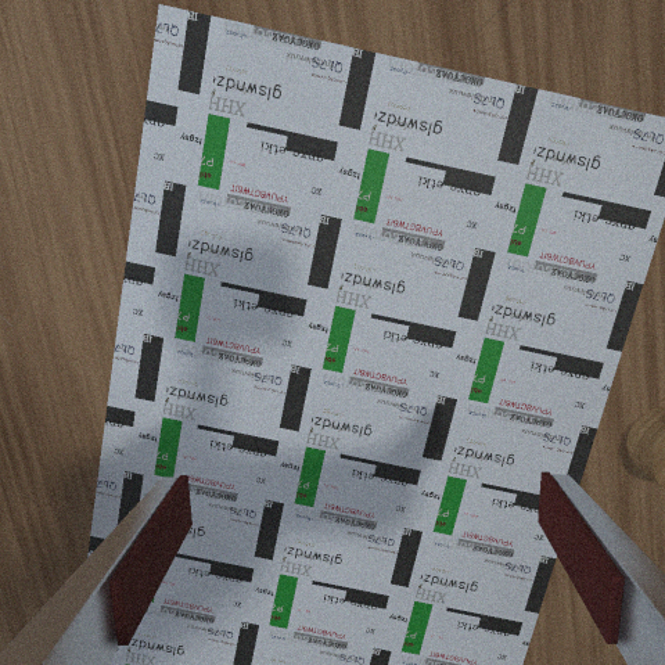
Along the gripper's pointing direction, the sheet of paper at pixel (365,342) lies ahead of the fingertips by 9.2 cm.
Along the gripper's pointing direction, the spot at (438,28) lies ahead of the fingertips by 9.6 cm.
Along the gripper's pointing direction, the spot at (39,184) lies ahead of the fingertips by 9.5 cm.
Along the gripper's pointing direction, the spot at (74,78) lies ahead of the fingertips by 9.6 cm.
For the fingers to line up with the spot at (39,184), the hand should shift 13.1 cm to the left.
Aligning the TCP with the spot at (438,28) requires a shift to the right.
